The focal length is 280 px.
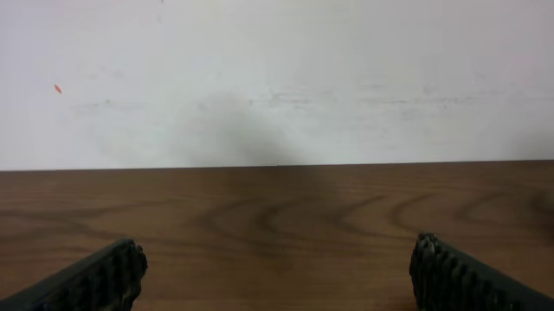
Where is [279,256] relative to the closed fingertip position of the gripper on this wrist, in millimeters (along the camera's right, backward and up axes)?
(1, -294, -106)

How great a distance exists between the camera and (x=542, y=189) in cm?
47.9

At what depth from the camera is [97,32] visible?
30.9cm

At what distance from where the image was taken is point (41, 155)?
17.82 inches

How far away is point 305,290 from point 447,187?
0.300 metres

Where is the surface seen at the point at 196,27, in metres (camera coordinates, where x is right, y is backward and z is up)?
(-0.092, -0.309, 0.143)

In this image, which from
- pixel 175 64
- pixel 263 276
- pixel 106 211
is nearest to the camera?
pixel 175 64

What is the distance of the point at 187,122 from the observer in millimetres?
411

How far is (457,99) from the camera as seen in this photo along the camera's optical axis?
0.396 metres

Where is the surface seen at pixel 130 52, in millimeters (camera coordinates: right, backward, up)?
(-175, -327, 122)

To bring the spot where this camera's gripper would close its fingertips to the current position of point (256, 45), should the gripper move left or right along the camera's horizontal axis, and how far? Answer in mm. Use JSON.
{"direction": "left", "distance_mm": 26}

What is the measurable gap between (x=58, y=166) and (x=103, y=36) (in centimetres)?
28.3

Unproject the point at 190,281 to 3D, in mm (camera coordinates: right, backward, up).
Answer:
(-116, -365, -164)

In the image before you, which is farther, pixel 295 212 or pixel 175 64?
pixel 295 212

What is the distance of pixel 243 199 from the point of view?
44.6cm

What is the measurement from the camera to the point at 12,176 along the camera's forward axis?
0.464 meters

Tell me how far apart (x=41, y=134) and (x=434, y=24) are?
55.7 cm

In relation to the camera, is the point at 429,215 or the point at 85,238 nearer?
the point at 85,238

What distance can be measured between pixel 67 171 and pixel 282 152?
369 millimetres

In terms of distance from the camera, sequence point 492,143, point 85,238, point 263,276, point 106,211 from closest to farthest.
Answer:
point 263,276, point 85,238, point 106,211, point 492,143

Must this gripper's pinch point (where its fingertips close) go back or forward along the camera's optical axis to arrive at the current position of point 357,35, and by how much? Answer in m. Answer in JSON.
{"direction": "forward", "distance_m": 0.227}

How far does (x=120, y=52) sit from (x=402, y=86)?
13.99 inches

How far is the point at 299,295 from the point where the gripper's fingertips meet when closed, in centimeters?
30.2

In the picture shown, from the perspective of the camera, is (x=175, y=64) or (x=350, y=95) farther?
(x=350, y=95)

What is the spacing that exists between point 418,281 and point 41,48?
0.427m

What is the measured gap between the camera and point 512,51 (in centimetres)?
34.4

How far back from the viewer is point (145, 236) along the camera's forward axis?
1.320 feet
